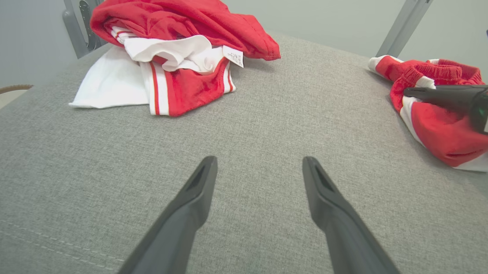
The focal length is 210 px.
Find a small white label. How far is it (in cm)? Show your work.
Pixel: (234, 55)
Endpoints: (222, 48), (242, 60)
Size in pixels = √((242 − 222)² + (60 − 48)²) = 23 px
Physical size ≈ 2.8 cm
Depth = focal length × physical size / size in pixels = 210 × 2.8 / 23 = 25.6 cm
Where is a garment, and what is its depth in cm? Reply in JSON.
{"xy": [471, 151], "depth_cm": 20.3}
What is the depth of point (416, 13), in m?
0.610
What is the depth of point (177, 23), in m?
0.237
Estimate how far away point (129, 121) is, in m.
0.198
